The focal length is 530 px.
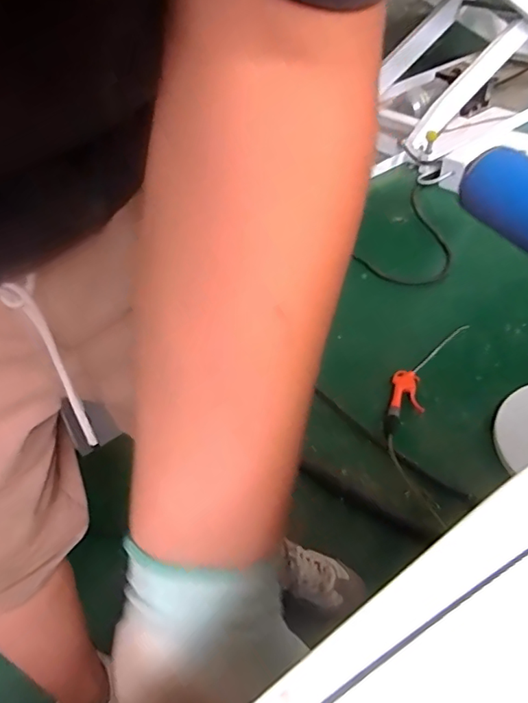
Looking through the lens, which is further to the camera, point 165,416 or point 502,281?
point 502,281

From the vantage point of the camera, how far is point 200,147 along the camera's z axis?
203 mm

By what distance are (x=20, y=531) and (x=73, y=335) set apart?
248 millimetres

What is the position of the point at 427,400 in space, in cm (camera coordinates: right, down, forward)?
(42.2, 12.6, 136.4)

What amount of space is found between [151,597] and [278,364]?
0.381 ft

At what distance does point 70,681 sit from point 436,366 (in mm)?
1107

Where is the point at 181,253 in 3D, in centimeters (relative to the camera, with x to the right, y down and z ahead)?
(-3.4, -4.0, 21.5)

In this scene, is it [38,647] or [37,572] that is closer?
[37,572]

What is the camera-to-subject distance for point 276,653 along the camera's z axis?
0.24 metres

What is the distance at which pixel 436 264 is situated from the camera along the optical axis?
5.729 ft

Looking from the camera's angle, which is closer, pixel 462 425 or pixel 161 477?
pixel 161 477

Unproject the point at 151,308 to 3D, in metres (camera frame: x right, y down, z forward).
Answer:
(-0.047, -0.018, 0.221)

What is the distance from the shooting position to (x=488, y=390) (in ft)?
4.33

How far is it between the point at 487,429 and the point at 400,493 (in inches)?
12.13

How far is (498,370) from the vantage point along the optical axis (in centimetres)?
135.7

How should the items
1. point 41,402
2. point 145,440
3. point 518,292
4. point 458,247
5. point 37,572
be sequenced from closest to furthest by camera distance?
1. point 145,440
2. point 41,402
3. point 37,572
4. point 518,292
5. point 458,247

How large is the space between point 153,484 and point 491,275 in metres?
1.62

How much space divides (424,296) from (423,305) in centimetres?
5.5

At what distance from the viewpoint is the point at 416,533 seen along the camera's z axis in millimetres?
1018

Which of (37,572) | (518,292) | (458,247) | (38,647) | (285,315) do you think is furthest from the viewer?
(458,247)

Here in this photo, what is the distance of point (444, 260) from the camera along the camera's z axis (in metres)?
1.74

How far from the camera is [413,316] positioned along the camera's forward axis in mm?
1634

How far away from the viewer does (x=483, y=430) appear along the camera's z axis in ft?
4.12
